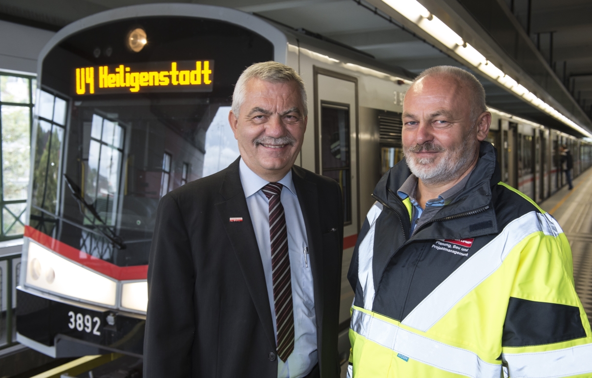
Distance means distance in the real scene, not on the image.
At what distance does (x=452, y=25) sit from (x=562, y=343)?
2701mm

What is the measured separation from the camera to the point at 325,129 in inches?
128

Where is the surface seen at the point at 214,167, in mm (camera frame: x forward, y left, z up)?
(2824, 490, 130)

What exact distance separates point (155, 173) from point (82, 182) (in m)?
0.57

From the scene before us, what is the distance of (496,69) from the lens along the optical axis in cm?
527

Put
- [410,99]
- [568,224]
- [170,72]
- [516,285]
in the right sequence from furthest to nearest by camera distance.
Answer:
[568,224] → [170,72] → [410,99] → [516,285]

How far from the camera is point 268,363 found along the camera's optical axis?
174 cm

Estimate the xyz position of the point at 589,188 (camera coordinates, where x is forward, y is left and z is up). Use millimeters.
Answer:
(22422, -13973, 35)

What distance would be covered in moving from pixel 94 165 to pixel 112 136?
0.23 meters

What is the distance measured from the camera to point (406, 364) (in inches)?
63.1

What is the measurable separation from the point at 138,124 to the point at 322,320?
1827 mm

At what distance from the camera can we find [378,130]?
13.4 ft

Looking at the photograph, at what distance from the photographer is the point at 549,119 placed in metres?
21.7

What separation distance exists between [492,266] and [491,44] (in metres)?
3.49

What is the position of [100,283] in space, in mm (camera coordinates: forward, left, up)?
(2986, 1236, -602)

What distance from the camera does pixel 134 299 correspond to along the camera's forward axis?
290cm

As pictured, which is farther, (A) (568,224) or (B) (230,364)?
(A) (568,224)

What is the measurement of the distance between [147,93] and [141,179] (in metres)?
0.54

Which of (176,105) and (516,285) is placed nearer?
(516,285)

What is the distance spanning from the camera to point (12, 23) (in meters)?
4.96

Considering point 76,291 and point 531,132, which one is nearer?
point 76,291

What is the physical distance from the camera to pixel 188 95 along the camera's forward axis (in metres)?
2.85

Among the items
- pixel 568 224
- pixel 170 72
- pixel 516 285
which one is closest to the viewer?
pixel 516 285
